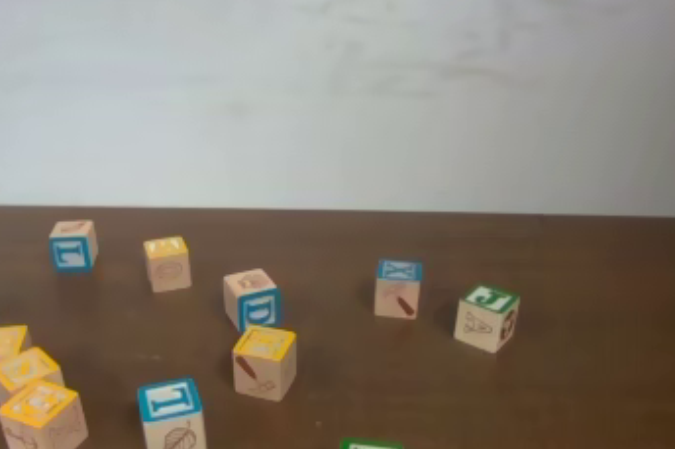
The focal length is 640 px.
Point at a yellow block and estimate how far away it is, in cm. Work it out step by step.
Position in the image: (263, 344)
Edges: (239, 339), (290, 346)
Size in the image = √((290 - 239)² + (346 - 339)²) = 51 px
Real size ≈ 3.1 cm
Distance from the camera = focal length × real size / size in the image = 640 × 3.1 / 51 = 38.9 cm
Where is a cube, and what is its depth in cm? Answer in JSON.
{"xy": [42, 414], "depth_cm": 33.1}
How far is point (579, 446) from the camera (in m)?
0.350
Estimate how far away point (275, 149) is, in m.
0.618
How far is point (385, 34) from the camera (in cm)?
56.0
